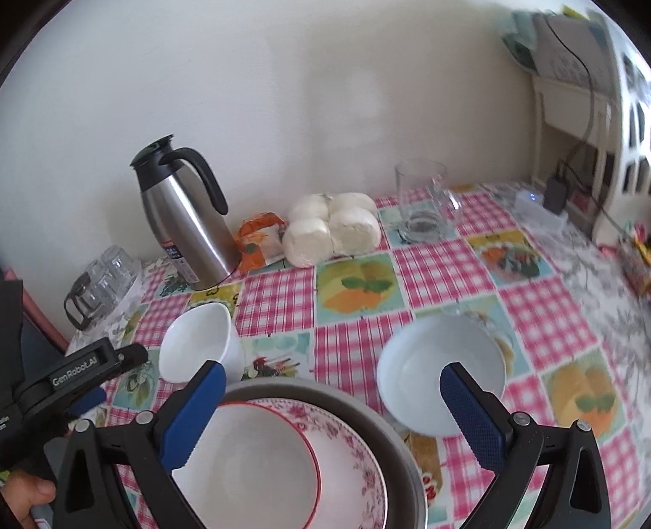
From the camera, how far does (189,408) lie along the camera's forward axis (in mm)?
73

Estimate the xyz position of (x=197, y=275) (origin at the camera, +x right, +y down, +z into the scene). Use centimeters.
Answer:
(-22.8, 1.6, 42.2)

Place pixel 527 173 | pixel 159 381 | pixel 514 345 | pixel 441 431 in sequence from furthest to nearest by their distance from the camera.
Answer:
pixel 527 173 > pixel 159 381 > pixel 514 345 > pixel 441 431

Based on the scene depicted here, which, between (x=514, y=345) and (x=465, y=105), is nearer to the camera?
(x=514, y=345)

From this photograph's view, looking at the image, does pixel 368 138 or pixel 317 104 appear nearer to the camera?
pixel 317 104

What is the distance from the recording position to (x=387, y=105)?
1.443 feet

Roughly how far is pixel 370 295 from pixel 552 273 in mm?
285

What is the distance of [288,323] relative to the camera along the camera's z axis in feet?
1.099

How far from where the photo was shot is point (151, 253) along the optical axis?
620 millimetres

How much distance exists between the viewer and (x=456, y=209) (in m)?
0.309

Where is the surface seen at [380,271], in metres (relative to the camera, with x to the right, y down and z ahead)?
(0.078, 0.010, 0.361)

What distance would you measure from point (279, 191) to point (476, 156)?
464mm

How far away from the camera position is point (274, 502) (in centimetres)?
14.4

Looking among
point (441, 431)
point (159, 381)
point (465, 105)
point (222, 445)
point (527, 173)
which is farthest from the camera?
point (527, 173)

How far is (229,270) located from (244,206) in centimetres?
18.6

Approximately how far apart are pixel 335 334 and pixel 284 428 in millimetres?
160

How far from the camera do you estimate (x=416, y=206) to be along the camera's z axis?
14.21 inches

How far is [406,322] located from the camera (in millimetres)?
290

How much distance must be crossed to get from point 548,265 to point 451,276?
0.572ft

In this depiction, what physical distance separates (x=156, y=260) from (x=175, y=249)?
0.994ft

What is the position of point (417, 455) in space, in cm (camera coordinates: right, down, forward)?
(8.4, 17.0, 17.6)

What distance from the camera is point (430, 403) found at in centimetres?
19.0

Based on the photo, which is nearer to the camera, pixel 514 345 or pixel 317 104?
pixel 514 345
